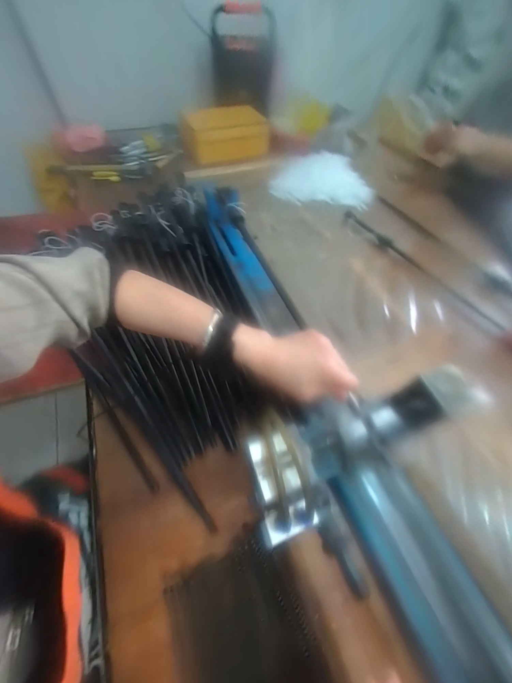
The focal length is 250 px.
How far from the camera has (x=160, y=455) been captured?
378 mm

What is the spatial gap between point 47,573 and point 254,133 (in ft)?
3.725

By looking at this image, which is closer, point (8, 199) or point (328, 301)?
point (328, 301)

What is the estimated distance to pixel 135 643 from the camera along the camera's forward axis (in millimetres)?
276

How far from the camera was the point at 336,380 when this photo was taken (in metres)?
0.289

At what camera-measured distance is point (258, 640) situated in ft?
0.932

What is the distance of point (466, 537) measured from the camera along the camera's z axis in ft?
1.085

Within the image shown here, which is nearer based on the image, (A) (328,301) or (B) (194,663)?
(B) (194,663)

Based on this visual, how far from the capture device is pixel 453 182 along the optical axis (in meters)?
0.755

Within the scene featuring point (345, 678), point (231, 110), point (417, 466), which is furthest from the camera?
point (231, 110)

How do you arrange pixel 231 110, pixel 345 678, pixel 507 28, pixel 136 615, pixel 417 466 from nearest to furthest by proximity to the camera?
pixel 345 678 → pixel 136 615 → pixel 417 466 → pixel 231 110 → pixel 507 28

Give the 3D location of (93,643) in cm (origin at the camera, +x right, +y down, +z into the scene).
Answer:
(-19.2, 35.6, 29.7)

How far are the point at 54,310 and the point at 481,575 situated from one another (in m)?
0.545

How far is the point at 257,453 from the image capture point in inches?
9.41

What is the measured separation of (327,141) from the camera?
3.171 feet

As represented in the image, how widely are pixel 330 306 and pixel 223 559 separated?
503 mm

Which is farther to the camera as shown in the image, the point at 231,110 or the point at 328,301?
the point at 231,110

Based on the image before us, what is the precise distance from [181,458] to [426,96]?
2016mm

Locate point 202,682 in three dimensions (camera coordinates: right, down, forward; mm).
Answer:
(-56, 358, 265)

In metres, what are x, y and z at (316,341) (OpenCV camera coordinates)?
(0.073, 0.000, 0.301)

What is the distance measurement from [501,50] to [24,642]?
1.910 metres

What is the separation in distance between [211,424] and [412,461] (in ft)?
1.046

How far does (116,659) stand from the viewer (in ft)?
0.879
